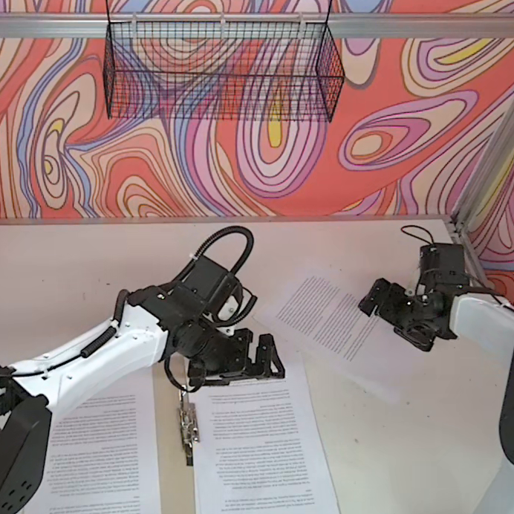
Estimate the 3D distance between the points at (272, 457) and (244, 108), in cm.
66.1
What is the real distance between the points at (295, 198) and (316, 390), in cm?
46.8
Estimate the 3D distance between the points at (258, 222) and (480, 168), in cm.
49.5
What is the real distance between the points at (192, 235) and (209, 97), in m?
0.31
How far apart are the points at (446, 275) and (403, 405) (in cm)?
27.4
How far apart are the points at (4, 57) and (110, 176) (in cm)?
31.9
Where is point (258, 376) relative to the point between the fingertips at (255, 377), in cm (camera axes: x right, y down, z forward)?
-0.8, -2.1, -9.7
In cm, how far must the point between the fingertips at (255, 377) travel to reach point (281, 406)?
13.6
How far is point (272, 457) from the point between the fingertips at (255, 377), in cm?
15.4
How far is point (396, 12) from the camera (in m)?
0.94
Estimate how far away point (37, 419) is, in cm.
46.1
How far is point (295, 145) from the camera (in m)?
1.15
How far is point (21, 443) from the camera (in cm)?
46.0
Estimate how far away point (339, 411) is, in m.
0.94
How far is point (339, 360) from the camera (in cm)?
101.8
